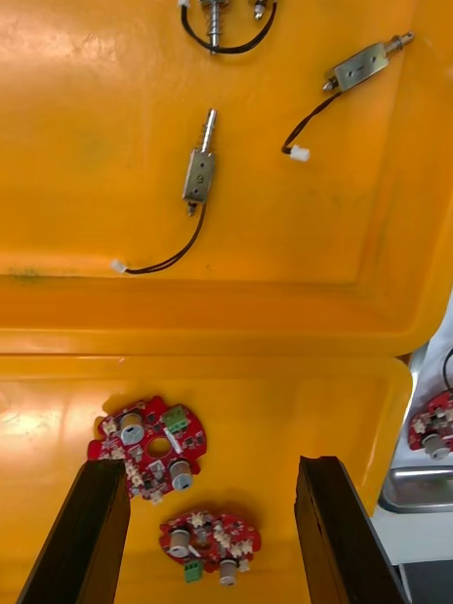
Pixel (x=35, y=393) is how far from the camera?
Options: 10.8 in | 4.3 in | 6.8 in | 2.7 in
10.8 in
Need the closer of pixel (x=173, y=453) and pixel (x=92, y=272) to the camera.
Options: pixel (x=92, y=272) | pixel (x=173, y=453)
pixel (x=92, y=272)
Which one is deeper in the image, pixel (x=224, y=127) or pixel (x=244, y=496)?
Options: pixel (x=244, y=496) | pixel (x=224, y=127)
pixel (x=244, y=496)
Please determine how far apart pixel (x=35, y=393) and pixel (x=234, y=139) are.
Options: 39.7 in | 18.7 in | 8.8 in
8.8 in
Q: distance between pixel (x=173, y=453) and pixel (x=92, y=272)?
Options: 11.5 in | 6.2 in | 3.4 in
6.2 in
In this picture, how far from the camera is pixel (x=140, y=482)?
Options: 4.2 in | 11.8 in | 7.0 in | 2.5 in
11.8 in
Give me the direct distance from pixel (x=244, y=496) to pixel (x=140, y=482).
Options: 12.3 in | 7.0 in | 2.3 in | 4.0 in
4.0 in
